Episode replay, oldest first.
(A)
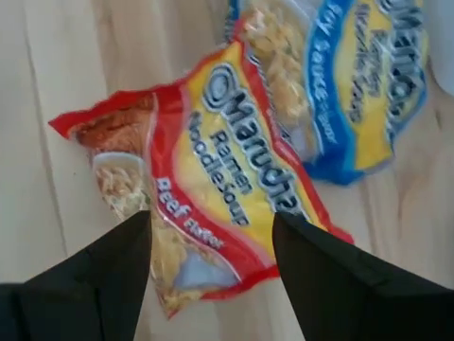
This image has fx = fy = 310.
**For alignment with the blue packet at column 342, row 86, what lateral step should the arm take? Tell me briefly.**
It's 7.8 centimeters right.

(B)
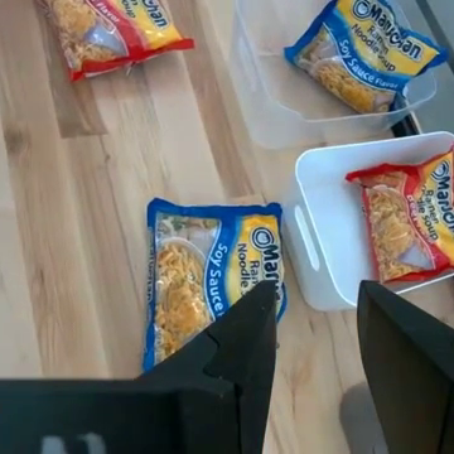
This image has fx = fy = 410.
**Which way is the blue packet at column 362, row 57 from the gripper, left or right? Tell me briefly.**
Right, no doubt.

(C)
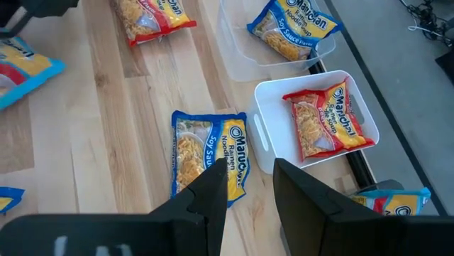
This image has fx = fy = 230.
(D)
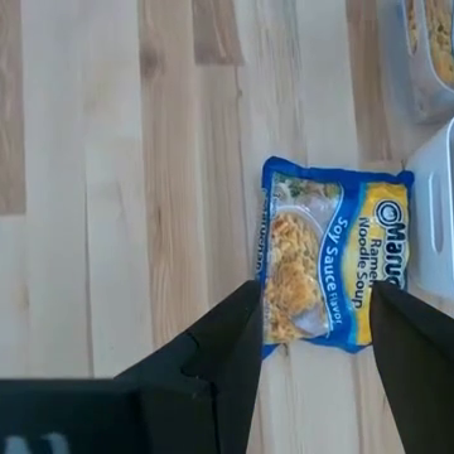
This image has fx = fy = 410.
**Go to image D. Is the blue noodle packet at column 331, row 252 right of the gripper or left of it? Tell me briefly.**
Should be right.

